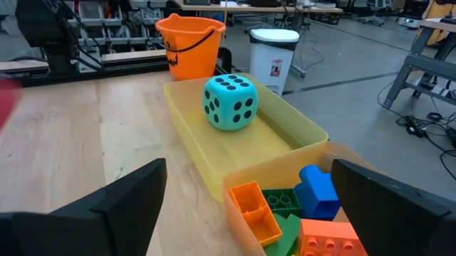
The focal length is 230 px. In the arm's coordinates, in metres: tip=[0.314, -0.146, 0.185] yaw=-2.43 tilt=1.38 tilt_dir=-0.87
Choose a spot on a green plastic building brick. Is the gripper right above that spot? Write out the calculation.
Green plastic building brick: at (282, 200)
Spot straight below the gripper: below the picture
Error right in the picture ≈ 0.068 m
Error up in the picture ≈ 0.123 m
Picture right, in the arm's axes = (cos(yaw), sin(yaw)) = (cos(-2.43), sin(-2.43)) = (-0.757, -0.653)
Picture up, in the arm's axes = (-sin(yaw), cos(yaw)) = (0.653, -0.757)
Move = error right * picture right + error up * picture up = 0.068 * (-0.757, -0.653) + 0.123 * (0.653, -0.757) = (0.029, -0.138) m
New position = tip + move = (0.314, -0.146) + (0.029, -0.138) = (0.343, -0.284) m
Distance to move = sqrt(0.029^2 + (-0.138)^2) = 0.141 m
Lined up (within 0.02 m)? 0.141 >= 0.02, so no
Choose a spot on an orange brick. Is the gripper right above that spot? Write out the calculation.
Orange brick: at (328, 237)
Spot straight below the gripper: below the picture
Error right in the picture ≈ 0.088 m
Error up in the picture ≈ 0.044 m
Picture right, in the arm's axes = (cos(yaw), sin(yaw)) = (cos(-2.43), sin(-2.43)) = (-0.757, -0.653)
Picture up, in the arm's axes = (-sin(yaw), cos(yaw)) = (0.653, -0.757)
Move = error right * picture right + error up * picture up = 0.088 * (-0.757, -0.653) + 0.044 * (0.653, -0.757) = (-0.038, -0.091) m
New position = tip + move = (0.314, -0.146) + (-0.038, -0.091) = (0.276, -0.237) m
Distance to move = sqrt((-0.038)^2 + (-0.091)^2) = 0.099 m
Lined up (within 0.02 m)? 0.099 >= 0.02, so no
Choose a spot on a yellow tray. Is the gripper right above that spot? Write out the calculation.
Yellow tray: at (281, 131)
Spot straight below the gripper: below the picture
Error right in the picture ≈ 0.094 m
Error up in the picture ≈ 0.277 m
Picture right, in the arm's axes = (cos(yaw), sin(yaw)) = (cos(-2.43), sin(-2.43)) = (-0.757, -0.653)
Picture up, in the arm's axes = (-sin(yaw), cos(yaw)) = (0.653, -0.757)
Move = error right * picture right + error up * picture up = 0.094 * (-0.757, -0.653) + 0.277 * (0.653, -0.757) = (0.110, -0.271) m
New position = tip + move = (0.314, -0.146) + (0.110, -0.271) = (0.424, -0.417) m
Distance to move = sqrt(0.110^2 + (-0.271)^2) = 0.292 m
Lined up (within 0.02 m)? 0.292 >= 0.02, so no
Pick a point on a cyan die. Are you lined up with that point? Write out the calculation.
Cyan die: at (230, 94)
Spot straight below the gripper: below the picture
Error right in the picture ≈ -0.003 m
Error up in the picture ≈ 0.281 m
Picture right, in the arm's axes = (cos(yaw), sin(yaw)) = (cos(-2.43), sin(-2.43)) = (-0.757, -0.653)
Picture up, in the arm's axes = (-sin(yaw), cos(yaw)) = (0.653, -0.757)
Move = error right * picture right + error up * picture up = -0.003 * (-0.757, -0.653) + 0.281 * (0.653, -0.757) = (0.186, -0.211) m
New position = tip + move = (0.314, -0.146) + (0.186, -0.211) = (0.500, -0.357) m
Distance to move = sqrt(0.186^2 + (-0.211)^2) = 0.281 m
Lined up (within 0.02 m)? 0.281 >= 0.02, so no
